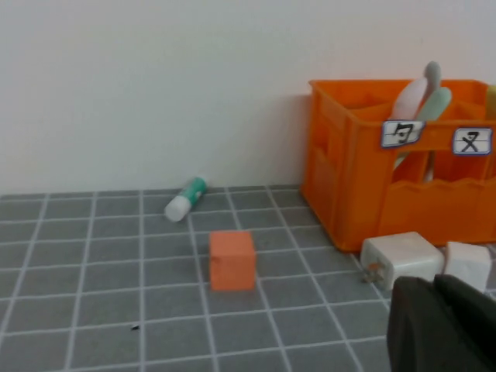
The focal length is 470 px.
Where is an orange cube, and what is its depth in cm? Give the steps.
Location: (231, 247)
Edge pixels: (232, 231), (232, 290)
Size in pixels = 290 - 231 = 59 px
Physical size ~ 5.1 cm
Distance = focal length * physical size / size in pixels = 470 * 5.1 / 59 = 40.6 cm
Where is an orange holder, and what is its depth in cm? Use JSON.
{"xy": [362, 199], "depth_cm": 43.9}
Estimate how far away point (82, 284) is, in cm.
40.9
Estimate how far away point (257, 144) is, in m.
0.571
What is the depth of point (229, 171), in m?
0.582
